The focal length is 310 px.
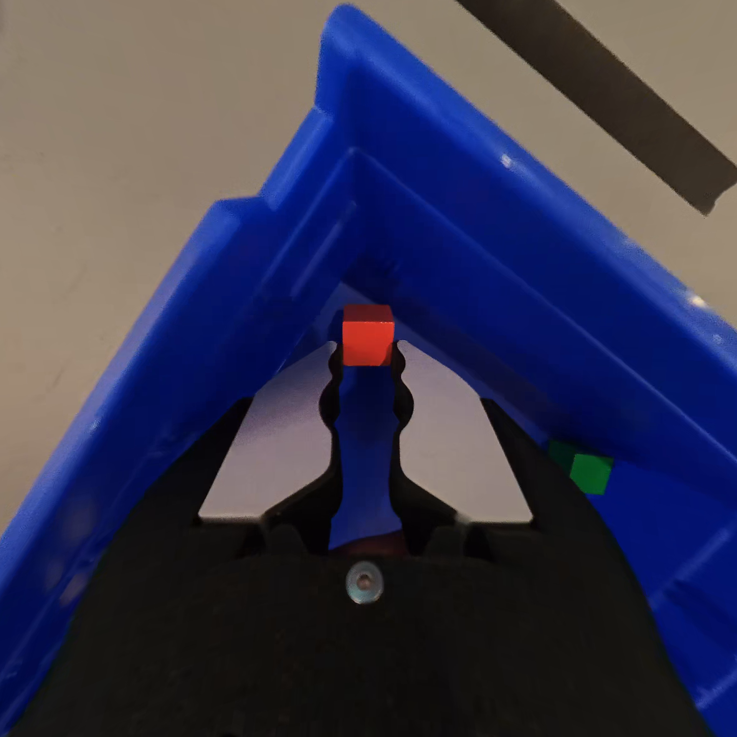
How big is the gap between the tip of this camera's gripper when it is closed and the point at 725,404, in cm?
11.1

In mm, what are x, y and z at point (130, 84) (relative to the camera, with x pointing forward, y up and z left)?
(134, 123, 103)

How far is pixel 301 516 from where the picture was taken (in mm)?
68

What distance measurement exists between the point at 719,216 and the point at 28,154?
0.325 meters

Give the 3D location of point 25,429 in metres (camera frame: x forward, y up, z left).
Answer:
(0.162, -0.032, 0.179)

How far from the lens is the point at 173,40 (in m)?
0.132

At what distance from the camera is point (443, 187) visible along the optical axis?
6.5 cm

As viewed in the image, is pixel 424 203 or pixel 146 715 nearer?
pixel 146 715

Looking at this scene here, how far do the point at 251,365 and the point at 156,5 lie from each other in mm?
158

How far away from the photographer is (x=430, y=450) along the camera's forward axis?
0.077 meters

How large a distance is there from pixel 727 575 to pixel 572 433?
7.1cm

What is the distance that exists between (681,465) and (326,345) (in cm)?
14.9

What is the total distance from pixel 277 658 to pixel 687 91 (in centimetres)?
24.9

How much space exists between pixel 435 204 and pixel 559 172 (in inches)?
4.67

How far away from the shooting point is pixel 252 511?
0.063 meters

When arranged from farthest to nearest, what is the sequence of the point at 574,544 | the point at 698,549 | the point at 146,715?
1. the point at 698,549
2. the point at 574,544
3. the point at 146,715

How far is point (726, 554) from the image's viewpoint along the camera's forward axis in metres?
0.122

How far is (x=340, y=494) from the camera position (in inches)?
3.04

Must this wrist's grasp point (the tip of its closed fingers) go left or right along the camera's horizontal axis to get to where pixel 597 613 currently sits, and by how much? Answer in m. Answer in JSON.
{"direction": "right", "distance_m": 0.037}

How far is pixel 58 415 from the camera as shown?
0.529 feet

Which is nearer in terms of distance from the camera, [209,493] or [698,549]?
[209,493]

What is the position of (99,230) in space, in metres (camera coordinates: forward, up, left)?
(0.145, 0.065, 0.126)

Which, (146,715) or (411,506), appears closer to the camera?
(146,715)

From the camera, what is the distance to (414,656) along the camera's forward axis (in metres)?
0.042

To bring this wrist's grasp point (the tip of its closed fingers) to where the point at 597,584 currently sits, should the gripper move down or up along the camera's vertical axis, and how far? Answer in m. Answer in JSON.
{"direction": "down", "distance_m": 0.046}

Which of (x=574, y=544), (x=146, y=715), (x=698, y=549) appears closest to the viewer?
(x=146, y=715)

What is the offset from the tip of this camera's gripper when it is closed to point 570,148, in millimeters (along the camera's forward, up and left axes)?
(1, 93, -95)
